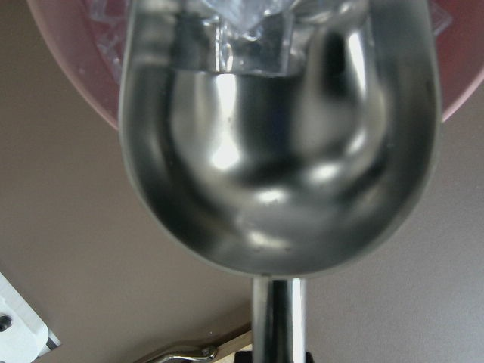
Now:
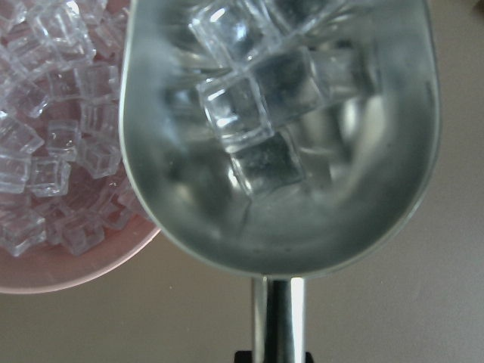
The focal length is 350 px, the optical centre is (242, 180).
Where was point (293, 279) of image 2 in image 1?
on the gripper
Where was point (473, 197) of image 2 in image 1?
out of view
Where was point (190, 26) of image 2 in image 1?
out of view
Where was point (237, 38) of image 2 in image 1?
out of view
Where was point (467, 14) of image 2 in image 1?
out of view
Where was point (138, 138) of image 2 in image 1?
moved
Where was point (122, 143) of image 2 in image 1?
moved
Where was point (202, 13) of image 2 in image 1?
out of view
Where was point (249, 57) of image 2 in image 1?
out of view
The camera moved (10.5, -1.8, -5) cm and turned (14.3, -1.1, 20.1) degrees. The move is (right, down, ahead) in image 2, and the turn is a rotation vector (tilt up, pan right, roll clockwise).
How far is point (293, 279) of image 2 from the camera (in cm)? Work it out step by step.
In image 1: it moves with the camera, so can't triangulate
Depth by eye ≈ 9.1 cm
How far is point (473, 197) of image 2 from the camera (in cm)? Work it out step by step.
In image 1: out of view, so can't triangulate
Depth by eye ≈ 30.6 cm
